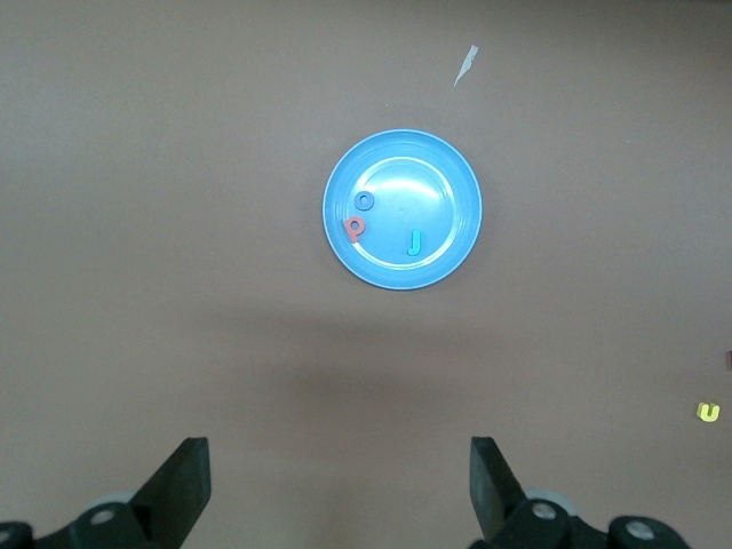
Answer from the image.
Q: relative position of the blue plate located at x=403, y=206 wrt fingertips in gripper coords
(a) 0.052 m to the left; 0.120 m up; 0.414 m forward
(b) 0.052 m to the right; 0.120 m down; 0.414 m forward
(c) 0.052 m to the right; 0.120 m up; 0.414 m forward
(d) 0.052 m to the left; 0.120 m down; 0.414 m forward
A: c
